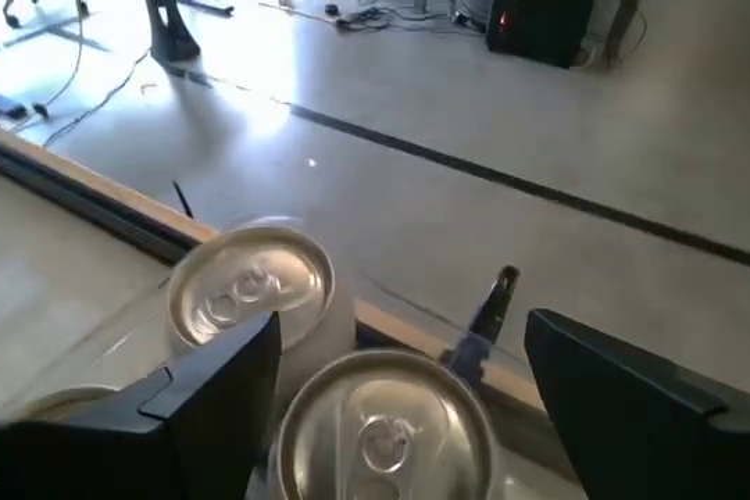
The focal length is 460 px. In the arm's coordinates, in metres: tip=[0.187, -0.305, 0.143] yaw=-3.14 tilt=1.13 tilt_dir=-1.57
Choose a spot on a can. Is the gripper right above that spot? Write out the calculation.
Can: pixel (261, 270)
Spot straight below the gripper: below the picture
Offset right in the picture: about -0.045 m
Offset up in the picture: about 0.038 m
Picture right, in the arm's axes = (cos(yaw), sin(yaw)) = (cos(-3.14), sin(-3.14)) = (-1.000, -0.002)
Picture up, in the arm's axes = (-sin(yaw), cos(yaw)) = (0.002, -1.000)
Move = offset right * picture right + offset up * picture up = -0.045 * (-1.000, -0.002) + 0.038 * (0.002, -1.000) = (0.045, -0.038) m
Target = tip + move = (0.187, -0.305) + (0.045, -0.038) = (0.232, -0.343) m
Distance to move = sqrt(0.045^2 + (-0.038)^2) = 0.059 m
Lined up (within 0.02 m)? 0.059 >= 0.02, so no
